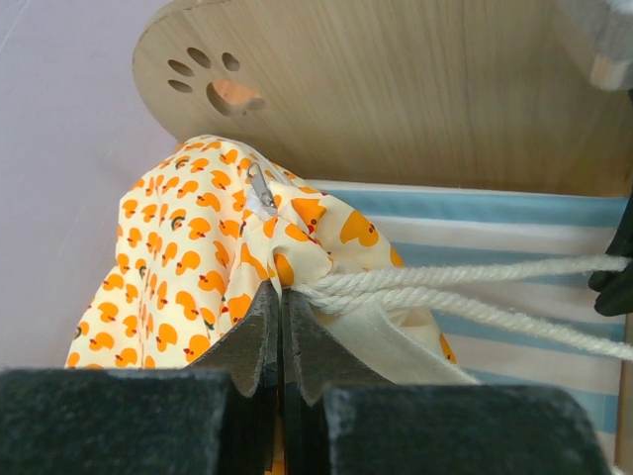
- So how far away from us is the surface at x=111, y=288 in this picture? A rough figure will do. Don't use digits.
- Three hundred twenty-two millimetres
- So how far away from us is the surface at x=85, y=48 in this picture? A rough figure will do. Don't use digits.
- Four hundred sixty millimetres
- So how far away from us is the surface at x=108, y=76 in this picture? A rough figure will do. Don't use digits.
- Four hundred ninety-two millimetres
